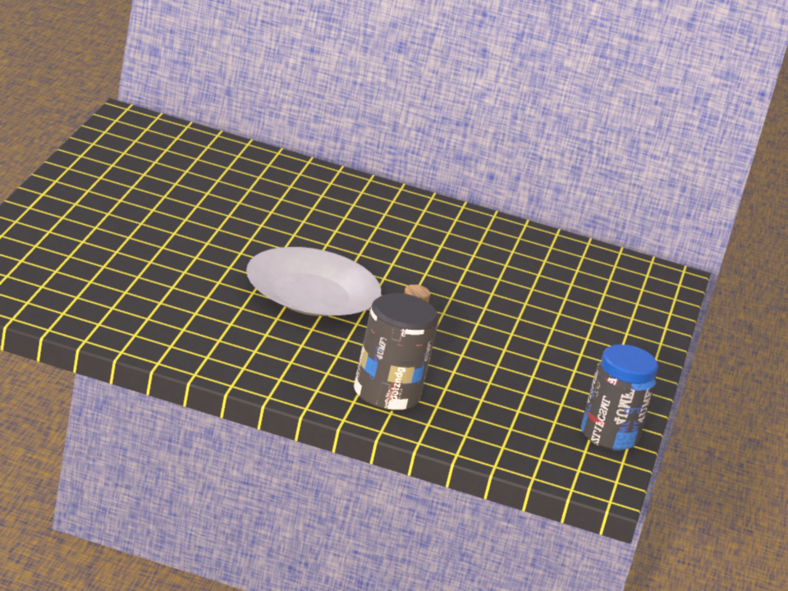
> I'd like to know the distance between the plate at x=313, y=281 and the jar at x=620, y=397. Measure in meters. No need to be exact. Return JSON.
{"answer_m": 0.4}
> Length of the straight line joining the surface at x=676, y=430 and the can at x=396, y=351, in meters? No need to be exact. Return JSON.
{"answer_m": 1.7}
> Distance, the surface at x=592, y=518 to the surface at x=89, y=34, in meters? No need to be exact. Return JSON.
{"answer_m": 3.0}
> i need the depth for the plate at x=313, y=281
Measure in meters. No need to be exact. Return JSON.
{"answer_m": 2.7}
